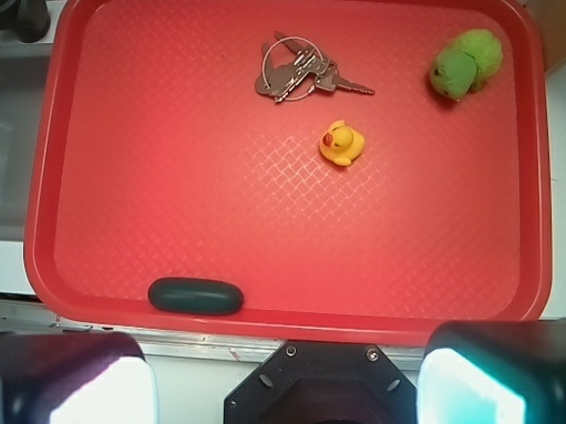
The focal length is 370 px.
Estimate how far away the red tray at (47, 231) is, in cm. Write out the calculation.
Physical size ≈ 42.4 cm
Opposite edges: (38, 140), (547, 168)
Apparent size = √((547 − 38)² + (168 − 140)²) = 510 px
Depth = focal length × physical size / apparent size = 370 × 42.4 / 510 = 30.8 cm
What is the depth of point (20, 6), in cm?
29.5
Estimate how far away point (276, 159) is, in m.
0.306
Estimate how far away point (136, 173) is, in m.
0.307
